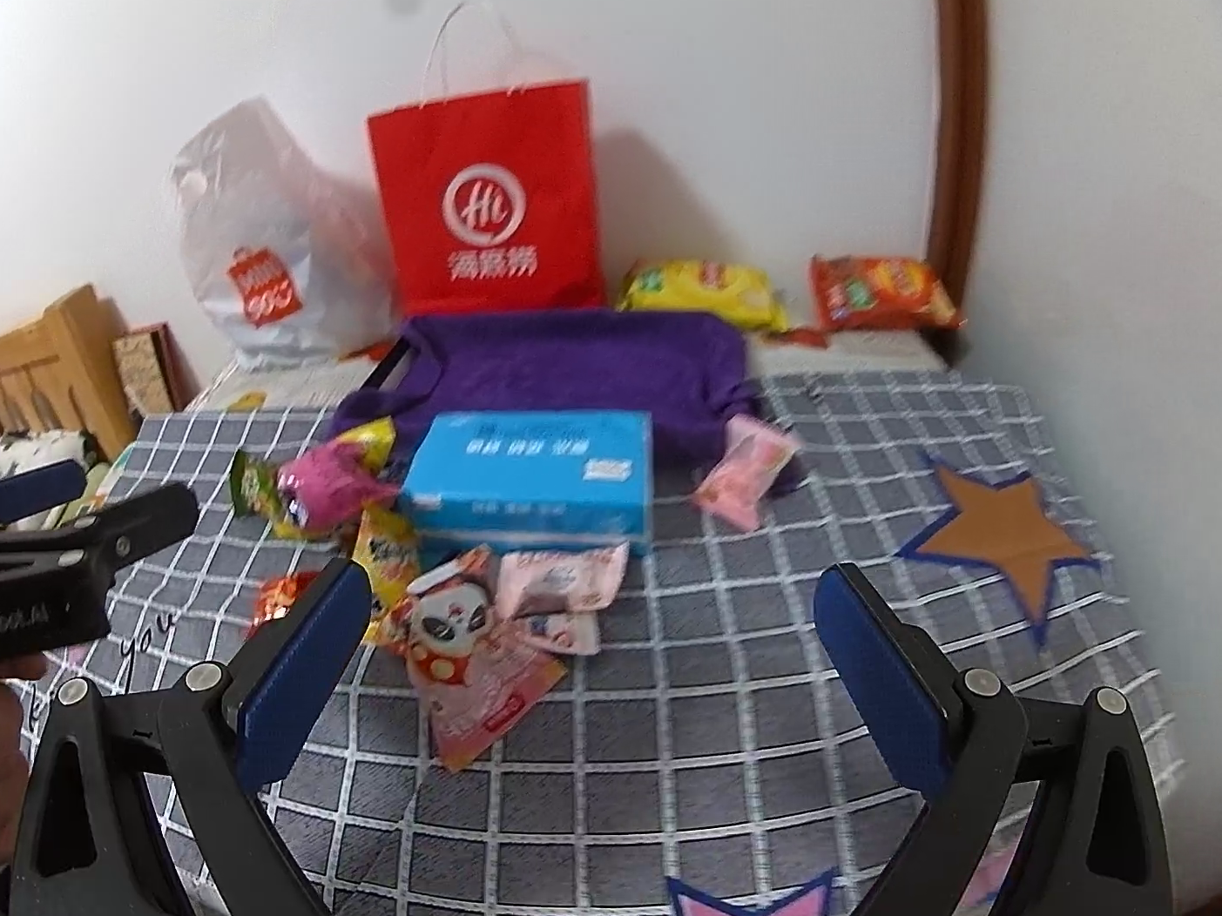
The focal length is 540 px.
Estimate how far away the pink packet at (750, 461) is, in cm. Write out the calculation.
Actual size ≈ 7.4 cm
Opposite edges: (719, 519), (770, 425)
Size in pixels = √((770 - 719)² + (519 - 425)²) = 107 px
Depth = focal length · actual size / size in pixels = 540 · 7.4 / 107 = 37.3 cm
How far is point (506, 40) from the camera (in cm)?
52.3
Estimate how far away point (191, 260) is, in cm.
50.0
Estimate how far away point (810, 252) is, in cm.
65.5
